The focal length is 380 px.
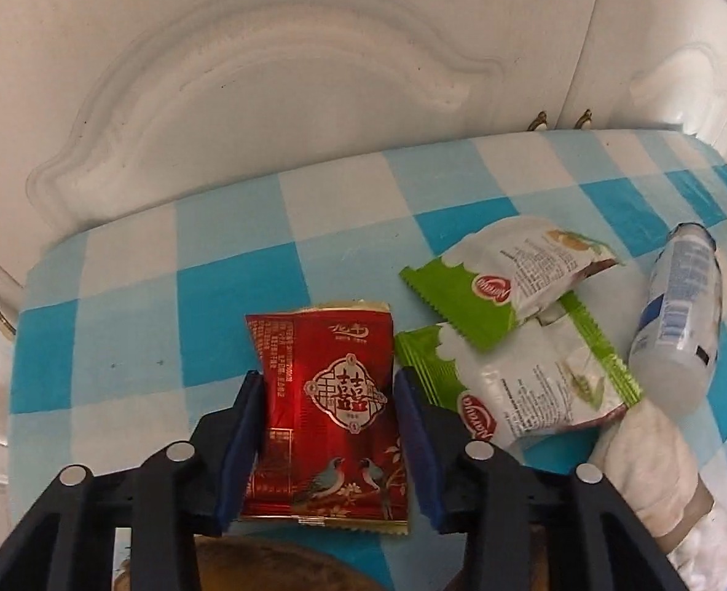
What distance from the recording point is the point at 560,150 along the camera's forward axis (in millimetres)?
209

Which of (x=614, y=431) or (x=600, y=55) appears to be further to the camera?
(x=600, y=55)

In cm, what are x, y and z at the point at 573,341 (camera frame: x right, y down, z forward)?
(7.7, 1.7, 12.3)

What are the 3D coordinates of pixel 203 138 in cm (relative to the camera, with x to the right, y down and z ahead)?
(-7.6, -7.6, 15.9)

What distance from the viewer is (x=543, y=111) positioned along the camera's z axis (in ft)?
0.71

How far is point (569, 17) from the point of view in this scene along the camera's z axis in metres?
0.15

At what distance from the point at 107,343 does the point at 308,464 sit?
0.340 ft

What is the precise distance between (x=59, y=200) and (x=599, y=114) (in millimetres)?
374

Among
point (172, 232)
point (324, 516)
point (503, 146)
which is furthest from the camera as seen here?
point (503, 146)

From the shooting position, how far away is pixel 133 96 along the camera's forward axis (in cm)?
12.5

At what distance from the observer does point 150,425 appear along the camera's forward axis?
0.391 feet

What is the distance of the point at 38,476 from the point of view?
3.94 inches

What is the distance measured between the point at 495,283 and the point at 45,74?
200mm

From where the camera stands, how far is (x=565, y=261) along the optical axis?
0.409 feet

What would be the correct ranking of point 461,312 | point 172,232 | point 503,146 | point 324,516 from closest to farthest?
point 324,516
point 461,312
point 172,232
point 503,146

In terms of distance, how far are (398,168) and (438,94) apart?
0.164ft

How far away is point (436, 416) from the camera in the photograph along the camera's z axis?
0.09 m

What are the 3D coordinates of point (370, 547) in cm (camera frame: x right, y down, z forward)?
(0.4, 8.2, 10.3)

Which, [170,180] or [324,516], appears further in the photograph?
[170,180]

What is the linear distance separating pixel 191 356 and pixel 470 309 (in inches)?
4.17

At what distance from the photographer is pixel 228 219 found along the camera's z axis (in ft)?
0.56

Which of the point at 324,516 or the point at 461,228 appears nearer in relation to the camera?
the point at 324,516

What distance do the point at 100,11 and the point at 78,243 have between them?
0.12 m
